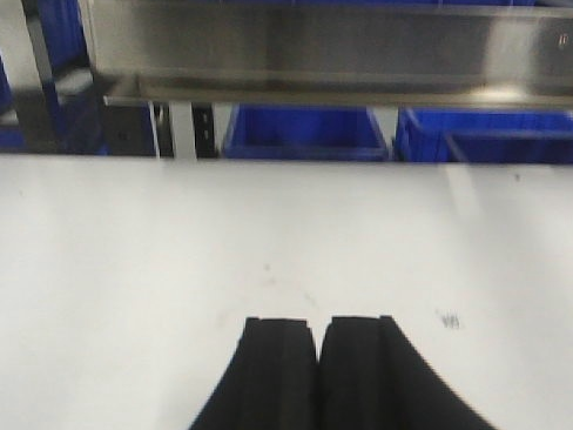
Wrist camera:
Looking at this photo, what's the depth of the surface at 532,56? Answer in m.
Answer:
0.548
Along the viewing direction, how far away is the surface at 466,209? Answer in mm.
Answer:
578
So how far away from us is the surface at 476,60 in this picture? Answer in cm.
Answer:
55.0
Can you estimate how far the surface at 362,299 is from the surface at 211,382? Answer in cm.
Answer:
14.1
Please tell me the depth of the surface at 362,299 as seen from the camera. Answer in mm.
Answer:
479
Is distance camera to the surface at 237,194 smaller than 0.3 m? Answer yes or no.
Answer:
No
